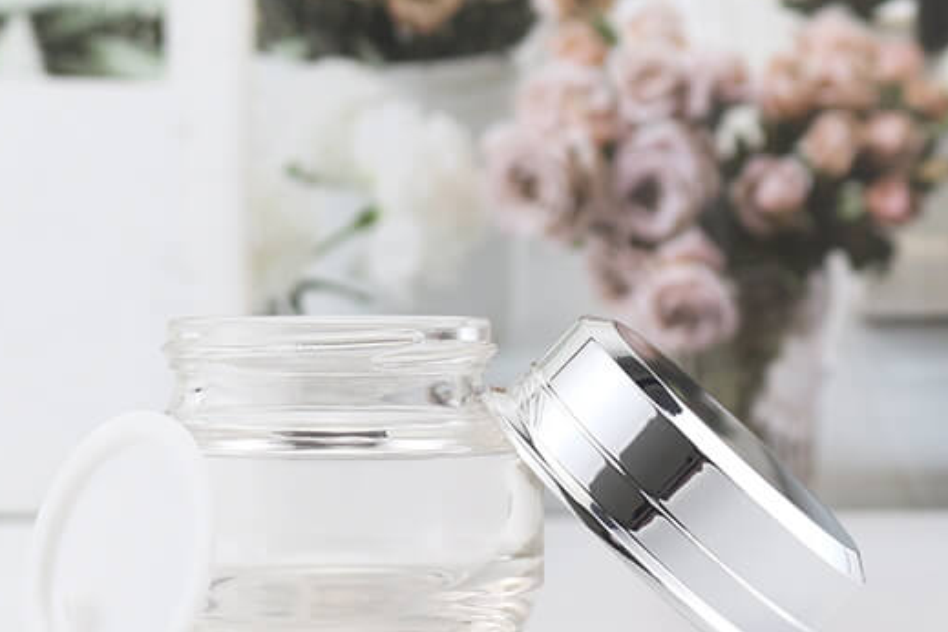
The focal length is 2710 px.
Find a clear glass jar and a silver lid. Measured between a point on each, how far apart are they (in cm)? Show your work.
Clear glass jar: at (353, 506), depth ≈ 35.3 cm
Silver lid: at (682, 494), depth ≈ 35.1 cm
Gap in the image plane ≈ 4.3 cm
Depth gap = 35.3 - 35.1 = 0.2 cm
Straight-line distance = √(gap in the image plane² + depth gap²) = √(4.3² + 0.2²) = 4.3 cm
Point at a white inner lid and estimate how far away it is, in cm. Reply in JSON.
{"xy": [121, 558], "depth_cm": 37.6}
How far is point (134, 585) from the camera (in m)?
0.368
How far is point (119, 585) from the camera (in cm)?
37.1
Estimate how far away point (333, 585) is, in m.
0.352
